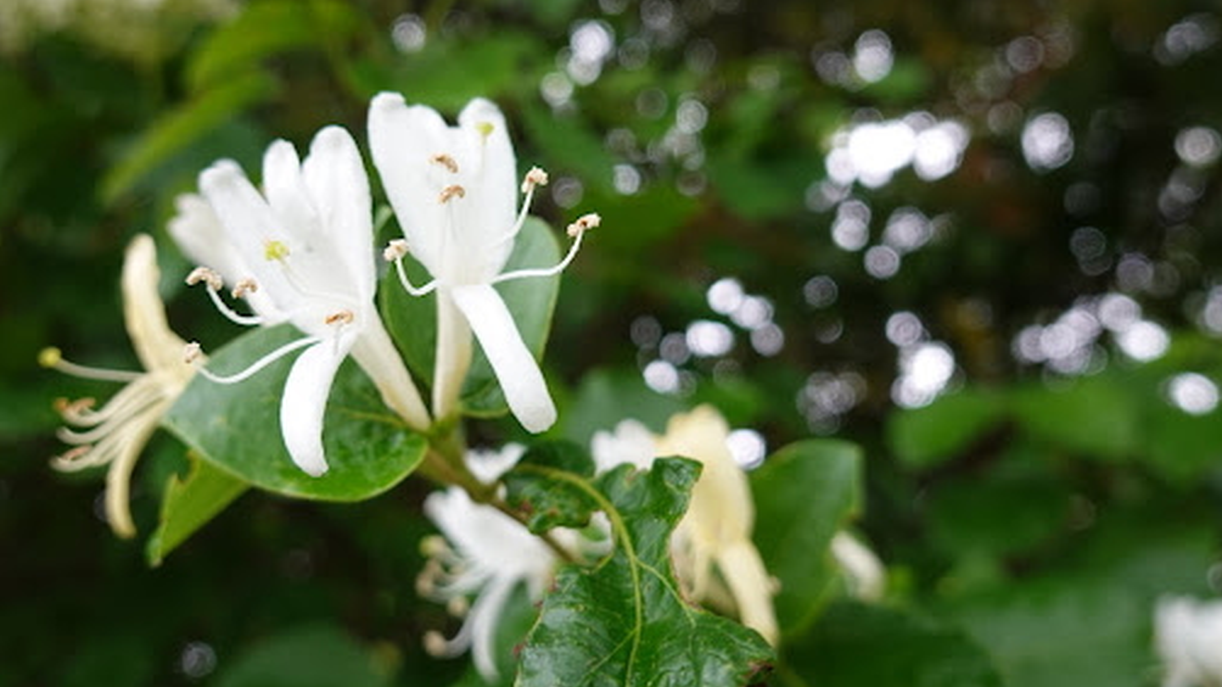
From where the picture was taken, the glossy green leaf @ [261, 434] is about 21.1 cm away.
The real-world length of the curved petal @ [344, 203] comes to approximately 1.9 cm.
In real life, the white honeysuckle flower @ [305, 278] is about 3.6 cm long.
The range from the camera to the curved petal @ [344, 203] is 20.3 cm.
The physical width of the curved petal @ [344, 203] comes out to 0.6 cm.
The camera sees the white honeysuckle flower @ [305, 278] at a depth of 20.6 cm.
